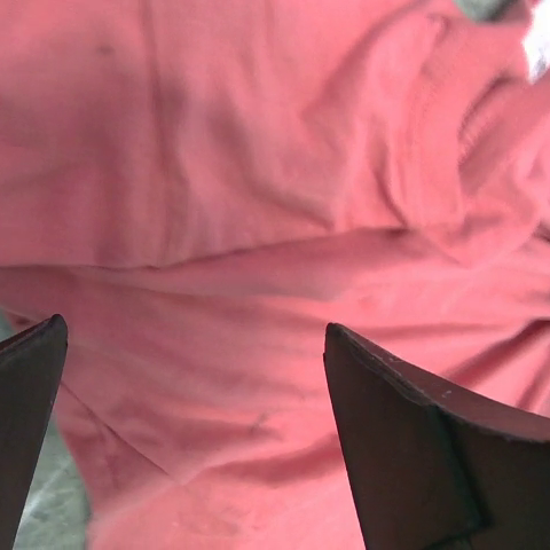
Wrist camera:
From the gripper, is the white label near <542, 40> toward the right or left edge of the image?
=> right
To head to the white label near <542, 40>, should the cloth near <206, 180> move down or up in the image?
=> up
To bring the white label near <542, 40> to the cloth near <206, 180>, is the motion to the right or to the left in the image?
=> left
